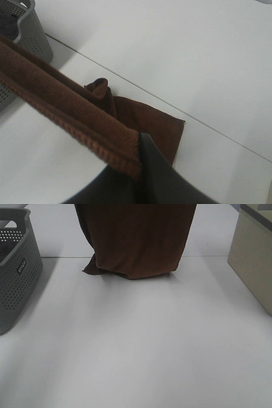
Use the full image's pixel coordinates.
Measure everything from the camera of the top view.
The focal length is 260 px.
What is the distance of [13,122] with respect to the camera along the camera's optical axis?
57.6 cm

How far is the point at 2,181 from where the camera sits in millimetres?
521

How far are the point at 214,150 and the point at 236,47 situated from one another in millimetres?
285

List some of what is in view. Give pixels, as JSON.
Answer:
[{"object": "towel", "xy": [64, 107]}]

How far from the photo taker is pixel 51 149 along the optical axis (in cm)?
53.8

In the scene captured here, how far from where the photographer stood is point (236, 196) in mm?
488

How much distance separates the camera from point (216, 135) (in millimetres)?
557

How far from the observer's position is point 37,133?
56.0 centimetres

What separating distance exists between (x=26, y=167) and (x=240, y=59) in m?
0.545

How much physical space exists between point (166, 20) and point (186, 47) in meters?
0.103

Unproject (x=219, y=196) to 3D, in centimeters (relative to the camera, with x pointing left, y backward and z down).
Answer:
(-15.7, -49.6, 18.0)

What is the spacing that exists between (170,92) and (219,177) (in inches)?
8.59

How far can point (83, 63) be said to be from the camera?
2.135 feet

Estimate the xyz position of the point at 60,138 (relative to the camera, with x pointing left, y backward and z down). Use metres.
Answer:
(0.163, -0.555, 0.077)

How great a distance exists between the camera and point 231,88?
1.997 feet
